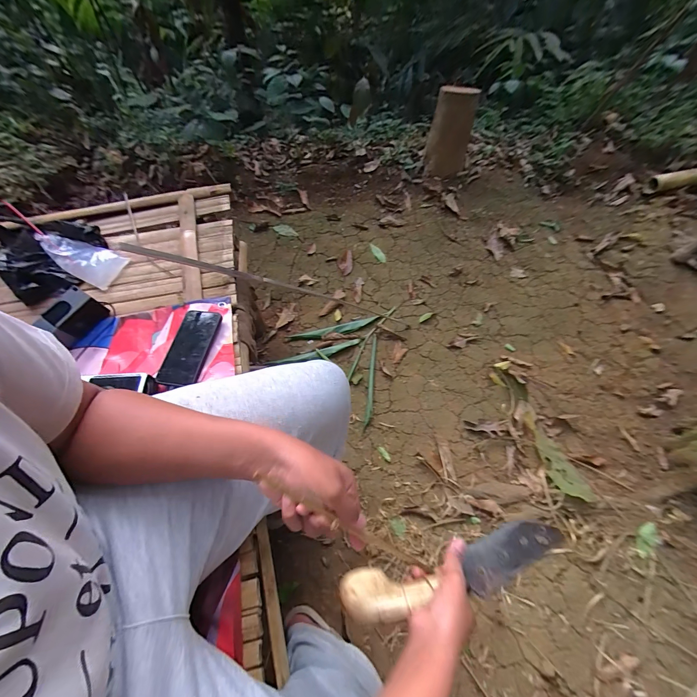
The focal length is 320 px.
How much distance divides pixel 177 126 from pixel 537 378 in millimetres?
2337

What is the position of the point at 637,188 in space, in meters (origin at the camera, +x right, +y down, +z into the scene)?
(1.403, -0.778, 1.532)

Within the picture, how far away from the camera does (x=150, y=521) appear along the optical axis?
34.5 centimetres

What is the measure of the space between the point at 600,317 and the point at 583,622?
0.98m

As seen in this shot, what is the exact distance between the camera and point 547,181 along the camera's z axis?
1575mm

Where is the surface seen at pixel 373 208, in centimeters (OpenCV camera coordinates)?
(11.8, -64.6, 146.2)

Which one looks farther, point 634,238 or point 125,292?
point 634,238

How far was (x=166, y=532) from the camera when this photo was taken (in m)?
0.35

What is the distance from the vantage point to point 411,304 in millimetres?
1215

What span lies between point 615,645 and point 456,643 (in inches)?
28.99

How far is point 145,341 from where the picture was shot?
63.3cm

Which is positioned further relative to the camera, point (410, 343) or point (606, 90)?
point (606, 90)

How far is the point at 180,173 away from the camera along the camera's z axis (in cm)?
149.1

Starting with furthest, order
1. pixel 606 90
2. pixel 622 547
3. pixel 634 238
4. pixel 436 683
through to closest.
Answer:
1. pixel 606 90
2. pixel 634 238
3. pixel 622 547
4. pixel 436 683

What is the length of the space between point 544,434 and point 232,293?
99.9cm

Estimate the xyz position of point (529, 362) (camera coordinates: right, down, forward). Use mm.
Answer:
(639, 49, 1119)

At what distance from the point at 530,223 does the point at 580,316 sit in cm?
49.2

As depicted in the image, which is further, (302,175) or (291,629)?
(302,175)

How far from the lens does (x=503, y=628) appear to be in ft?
2.50

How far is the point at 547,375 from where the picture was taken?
1.10m

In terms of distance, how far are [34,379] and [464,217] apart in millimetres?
1514

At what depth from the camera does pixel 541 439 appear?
3.227ft

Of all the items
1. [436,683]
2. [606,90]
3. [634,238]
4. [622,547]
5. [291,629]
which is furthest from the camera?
[606,90]
